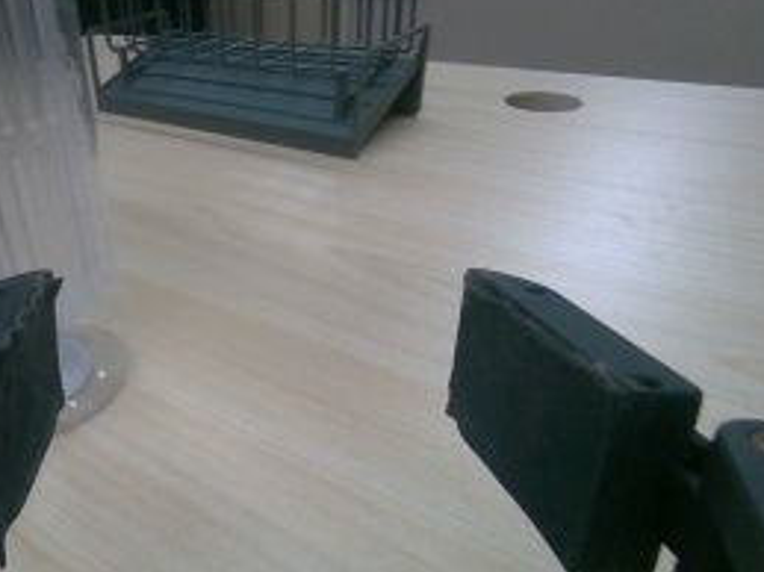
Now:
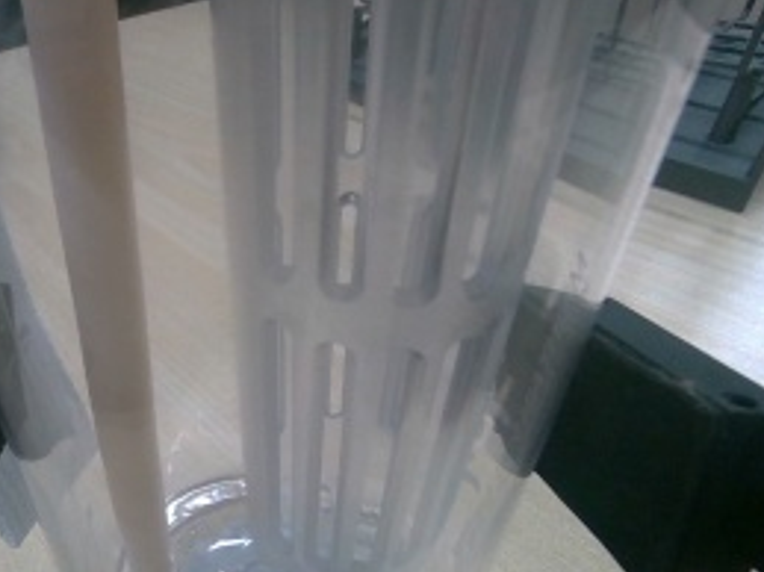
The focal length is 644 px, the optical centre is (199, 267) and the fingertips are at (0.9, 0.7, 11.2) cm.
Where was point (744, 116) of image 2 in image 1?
[352, 102]
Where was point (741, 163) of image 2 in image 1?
[349, 129]
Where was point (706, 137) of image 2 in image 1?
[333, 117]
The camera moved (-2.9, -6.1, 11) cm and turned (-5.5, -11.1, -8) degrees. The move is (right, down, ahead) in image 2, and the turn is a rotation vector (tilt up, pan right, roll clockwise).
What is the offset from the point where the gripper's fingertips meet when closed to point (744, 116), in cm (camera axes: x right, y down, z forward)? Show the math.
Same point in image 1: (352, 102)
Lens distortion: small
Corrected for the turn = (352, 102) rotated by (5.5, 11.1, 8) degrees = (528, 54)
Parallax in x = 528 - 744 = -216 px
Pixels from centre = 528 - 199 = 329 px
Depth = (focal length * move right - pixels from centre * move ahead) / parallax = (644 * (-2.9) - 329 * 11) / (-216) = (-1867.6 - 3619) / (-216) = -5486.6 / (-216) = 25.4 cm
Right of the camera ~ 21.8 cm
Down from the camera ~ -6.0 cm
Offset = (right, down, depth) - fingertips = (21.8, -6.0, 25.4) - (0.9, 0.7, 11.2) = (20.9, -6.7, 14.2) cm
Would closing now pinch that exact spot? no
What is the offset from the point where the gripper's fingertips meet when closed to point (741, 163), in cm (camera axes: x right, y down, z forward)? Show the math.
Same point in image 1: (349, 129)
Lens distortion: small
Corrected for the turn = (349, 129) rotated by (5.5, 11.1, 8) degrees = (519, 84)
Parallax in x = 519 - 741 = -222 px
Pixels from centre = 519 - 199 = 320 px
Depth = (focal length * move right - pixels from centre * move ahead) / parallax = (644 * (-2.9) - 320 * 11) / (-222) = (-1867.6 - 3520) / (-222) = -5387.6 / (-222) = 24.3 cm
Right of the camera ~ 20.7 cm
Down from the camera ~ -4.0 cm
Offset = (right, down, depth) - fingertips = (20.7, -4.0, 24.3) - (0.9, 0.7, 11.2) = (19.8, -4.7, 13.1) cm
Would closing now pinch that exact spot? no
